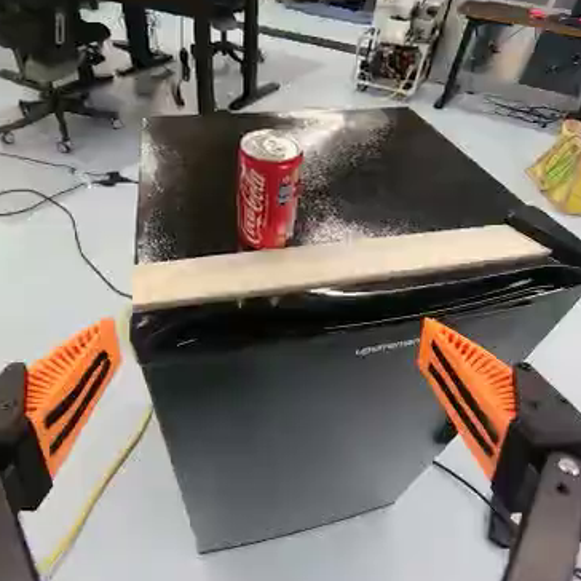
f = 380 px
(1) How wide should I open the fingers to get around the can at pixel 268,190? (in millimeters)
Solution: 60mm
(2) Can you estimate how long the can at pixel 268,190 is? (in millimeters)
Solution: 118mm
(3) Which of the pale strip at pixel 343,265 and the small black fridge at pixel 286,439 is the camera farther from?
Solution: the small black fridge
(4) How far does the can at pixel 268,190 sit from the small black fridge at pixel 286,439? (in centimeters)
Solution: 32.7cm
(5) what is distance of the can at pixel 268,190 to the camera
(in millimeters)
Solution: 360mm
